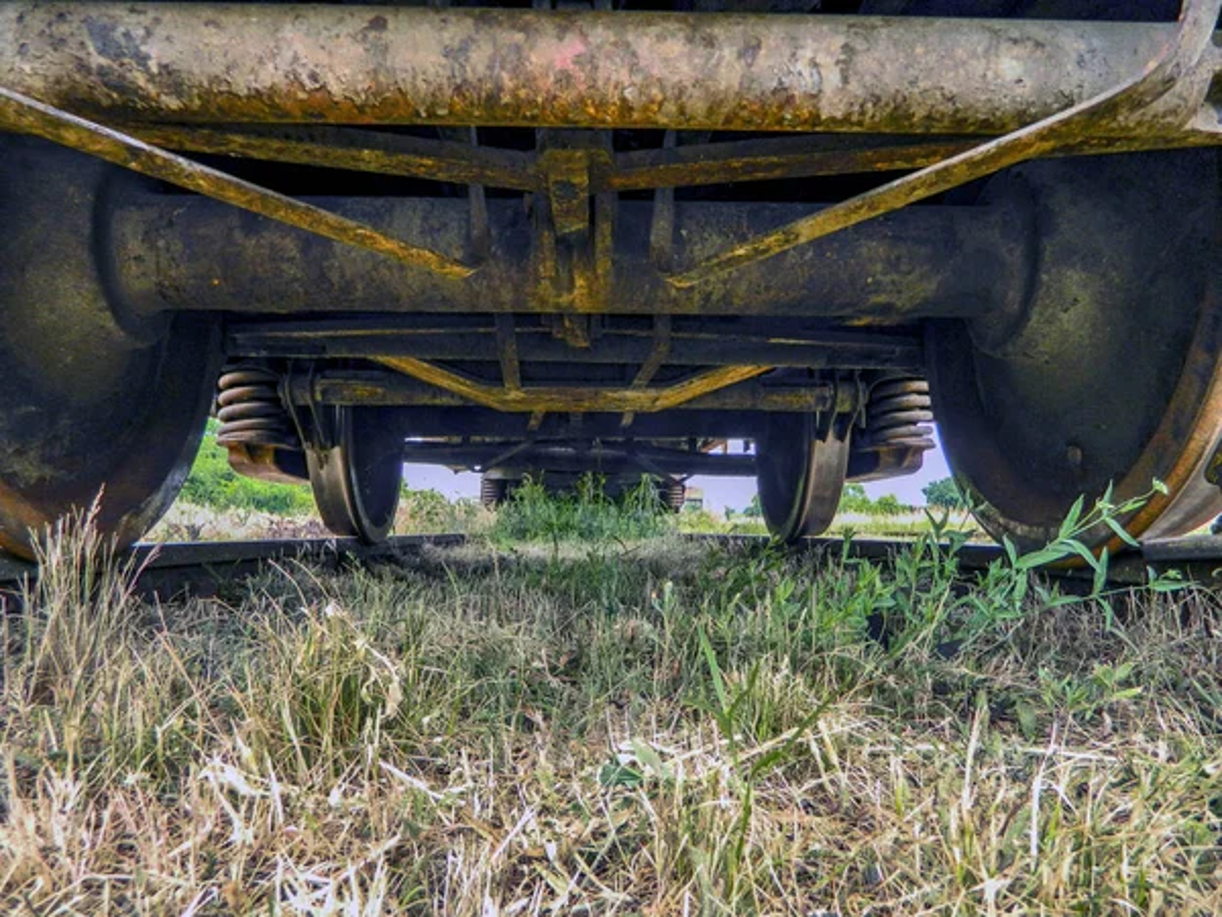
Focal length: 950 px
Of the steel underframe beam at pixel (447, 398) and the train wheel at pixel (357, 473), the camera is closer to the steel underframe beam.
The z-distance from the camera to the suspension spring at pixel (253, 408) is 2.63 m.
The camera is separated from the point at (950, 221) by 1.71 m.
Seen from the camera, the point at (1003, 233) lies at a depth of 1.71 m.
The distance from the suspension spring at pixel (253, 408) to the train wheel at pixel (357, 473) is 0.37 m.
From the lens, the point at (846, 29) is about 1.27 m away.
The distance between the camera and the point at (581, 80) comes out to 1.23 m.
